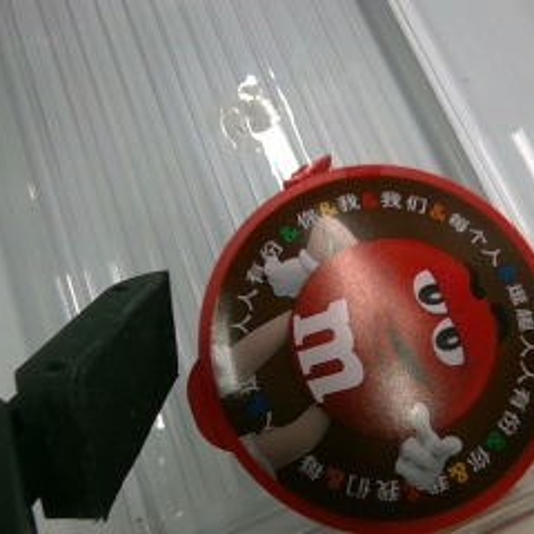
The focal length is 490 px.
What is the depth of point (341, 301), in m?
0.079
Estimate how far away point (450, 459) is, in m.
0.076
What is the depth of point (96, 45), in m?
0.186
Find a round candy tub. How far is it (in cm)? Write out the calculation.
Pixel: (381, 343)
Edges: (263, 484), (500, 215)
Size in pixels = √((500 − 263)² + (484 − 215)²) = 359 px
Physical size ≈ 5.8 cm
Distance from the camera = focal length × physical size ÷ size in pixels = 490 × 5.8 ÷ 359 = 7.9 cm
